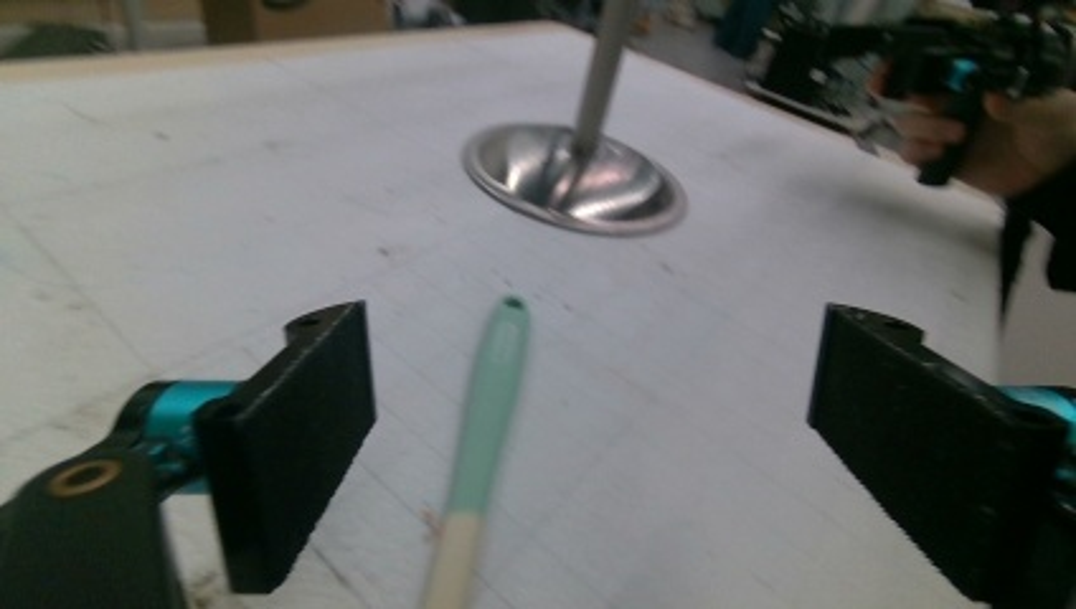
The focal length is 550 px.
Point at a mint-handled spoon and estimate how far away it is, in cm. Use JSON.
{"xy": [488, 419], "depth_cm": 19.4}
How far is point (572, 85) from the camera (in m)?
0.524
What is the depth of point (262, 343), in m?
0.201
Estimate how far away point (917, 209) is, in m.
0.452
